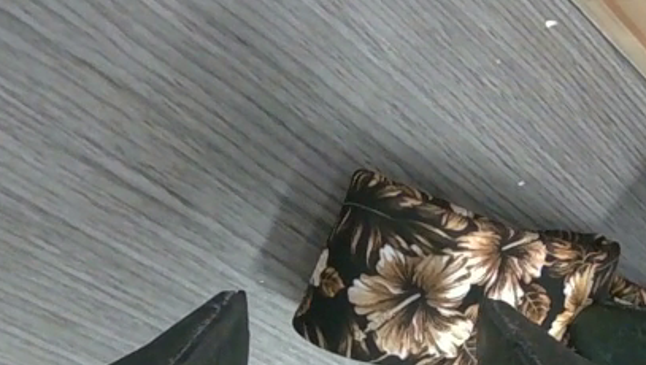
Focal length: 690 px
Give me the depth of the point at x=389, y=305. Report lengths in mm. ~157 millimeters
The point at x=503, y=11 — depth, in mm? ~182 millimeters
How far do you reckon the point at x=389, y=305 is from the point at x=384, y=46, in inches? ~2.6 inches
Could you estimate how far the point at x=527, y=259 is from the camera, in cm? ~16.5 centimeters
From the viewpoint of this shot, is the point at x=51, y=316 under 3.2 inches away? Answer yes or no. no
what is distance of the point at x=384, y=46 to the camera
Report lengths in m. ~0.175 meters
